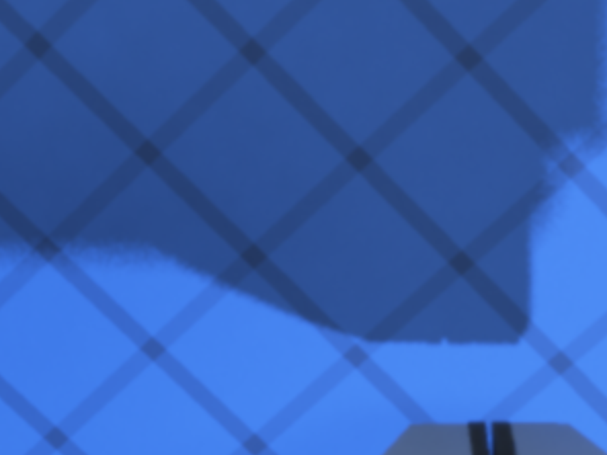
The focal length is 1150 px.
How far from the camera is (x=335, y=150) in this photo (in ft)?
0.512

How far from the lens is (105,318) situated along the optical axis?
16.8cm

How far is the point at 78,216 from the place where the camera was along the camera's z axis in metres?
0.164

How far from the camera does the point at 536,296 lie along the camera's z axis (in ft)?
0.523

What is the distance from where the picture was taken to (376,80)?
15.2 centimetres

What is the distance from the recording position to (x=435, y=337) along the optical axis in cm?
16.3
